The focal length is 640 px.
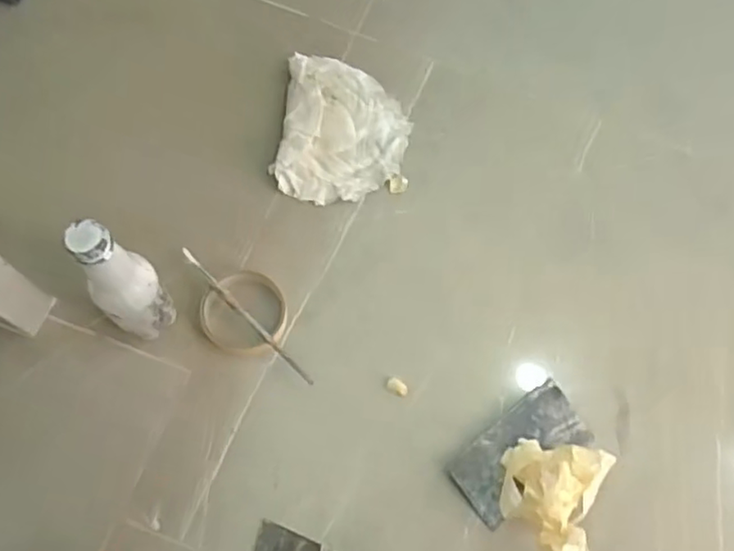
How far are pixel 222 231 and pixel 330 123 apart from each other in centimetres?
17.7

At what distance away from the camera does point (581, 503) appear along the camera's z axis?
1.894 ft

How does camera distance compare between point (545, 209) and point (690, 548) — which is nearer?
point (690, 548)

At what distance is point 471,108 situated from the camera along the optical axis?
2.462 ft

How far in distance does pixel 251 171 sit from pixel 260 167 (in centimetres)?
1.3

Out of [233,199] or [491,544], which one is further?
[233,199]

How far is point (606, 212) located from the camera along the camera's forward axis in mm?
728

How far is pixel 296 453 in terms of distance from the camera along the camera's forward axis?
2.000ft

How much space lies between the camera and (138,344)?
24.68 inches

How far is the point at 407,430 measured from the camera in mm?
618

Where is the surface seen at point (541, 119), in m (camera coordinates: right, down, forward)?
(0.208, -0.185, 0.757)

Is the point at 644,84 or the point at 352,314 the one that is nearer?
the point at 352,314

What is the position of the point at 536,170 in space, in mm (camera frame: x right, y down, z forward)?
(196, -120, 735)

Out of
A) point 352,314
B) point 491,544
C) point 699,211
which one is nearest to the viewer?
point 491,544

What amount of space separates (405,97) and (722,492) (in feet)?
1.762

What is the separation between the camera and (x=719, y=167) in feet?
2.460

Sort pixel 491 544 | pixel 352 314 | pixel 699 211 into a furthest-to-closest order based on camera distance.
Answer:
pixel 699 211 → pixel 352 314 → pixel 491 544

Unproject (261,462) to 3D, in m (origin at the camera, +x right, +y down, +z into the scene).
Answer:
(-0.100, 0.178, 0.606)

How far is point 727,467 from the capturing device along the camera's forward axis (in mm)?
630

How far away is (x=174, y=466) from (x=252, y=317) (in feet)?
0.514

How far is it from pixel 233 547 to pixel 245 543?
0.011m

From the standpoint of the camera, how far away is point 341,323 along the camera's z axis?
658 mm

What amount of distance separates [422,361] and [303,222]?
0.650ft
